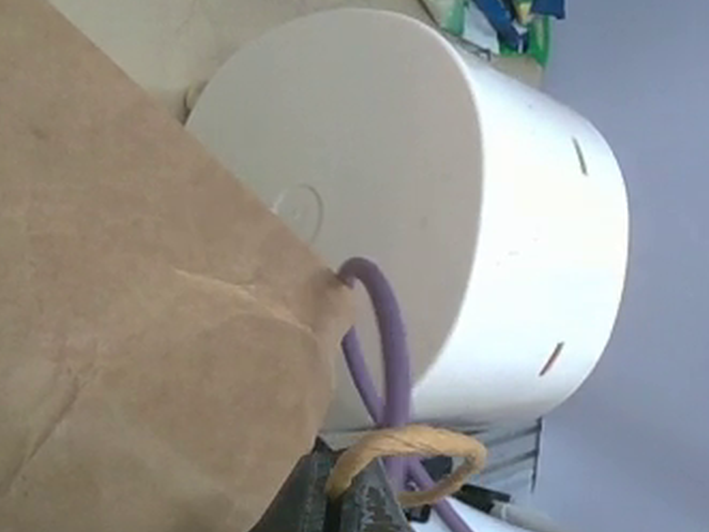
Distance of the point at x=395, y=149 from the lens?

Around 0.412 m

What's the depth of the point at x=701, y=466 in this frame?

Around 0.848 m

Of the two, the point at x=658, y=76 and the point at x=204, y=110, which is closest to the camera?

The point at x=204, y=110

